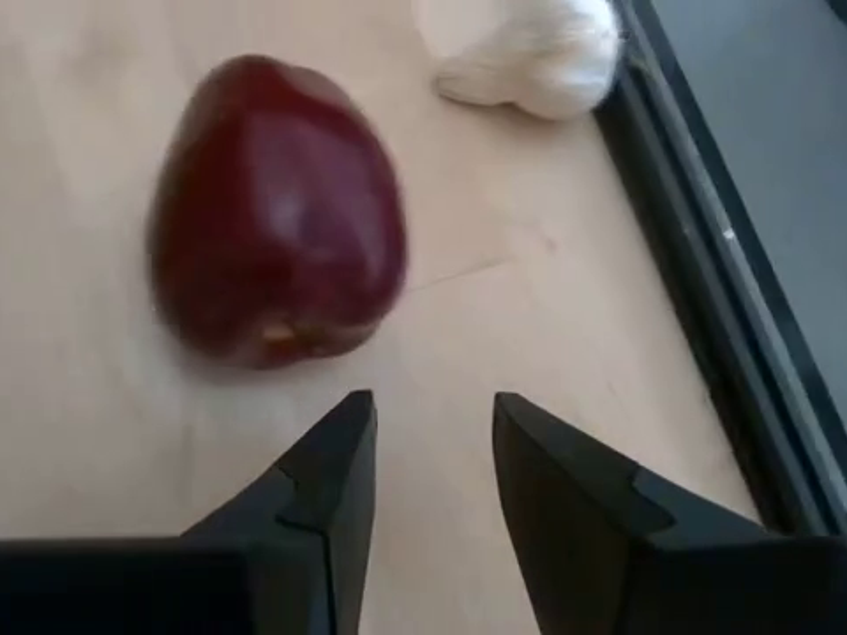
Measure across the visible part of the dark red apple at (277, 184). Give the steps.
Actual size ≈ 8.1 cm
Opposite edges: (277, 60), (277, 366)
Size in pixels = 366 - 60 = 306 px
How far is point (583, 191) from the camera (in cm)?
23.7
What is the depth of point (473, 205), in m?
0.220
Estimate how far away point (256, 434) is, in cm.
17.9
